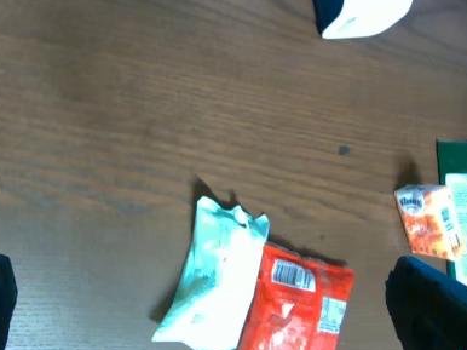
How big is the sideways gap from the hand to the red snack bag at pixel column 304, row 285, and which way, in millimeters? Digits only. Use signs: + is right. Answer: 99
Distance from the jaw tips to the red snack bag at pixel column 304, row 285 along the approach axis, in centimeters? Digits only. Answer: 19.7
